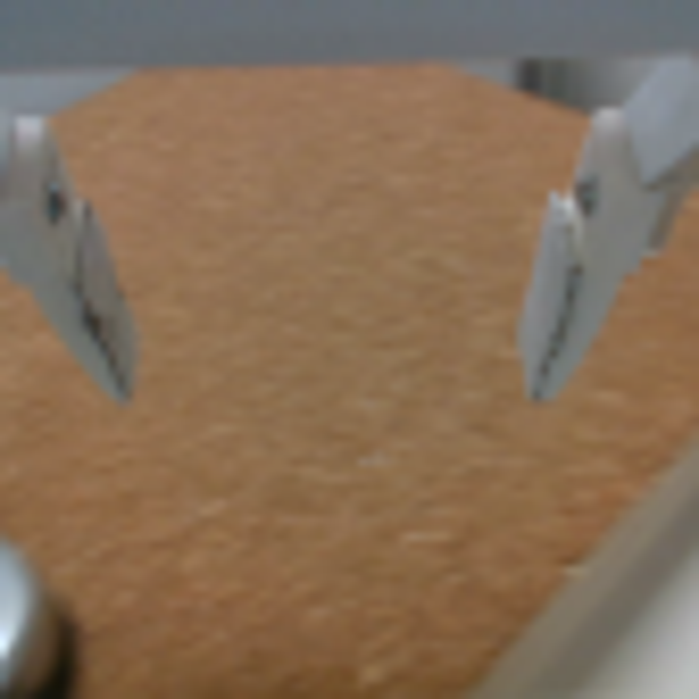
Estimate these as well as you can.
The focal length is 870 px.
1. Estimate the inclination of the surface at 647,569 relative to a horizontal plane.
Approx. 4 deg
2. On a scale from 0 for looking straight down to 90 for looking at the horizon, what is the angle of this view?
Approx. 45 deg
